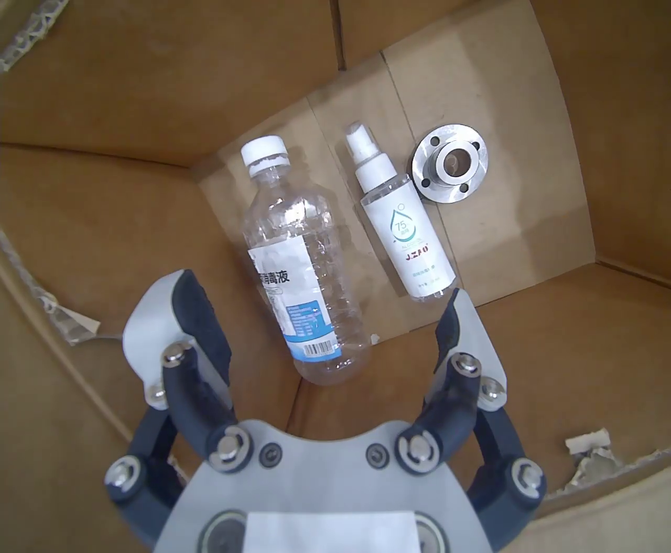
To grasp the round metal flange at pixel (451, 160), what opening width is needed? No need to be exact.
around 6 cm
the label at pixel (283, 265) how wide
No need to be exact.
around 4 cm
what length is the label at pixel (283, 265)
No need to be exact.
around 9 cm
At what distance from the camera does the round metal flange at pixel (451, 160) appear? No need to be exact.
around 18 cm
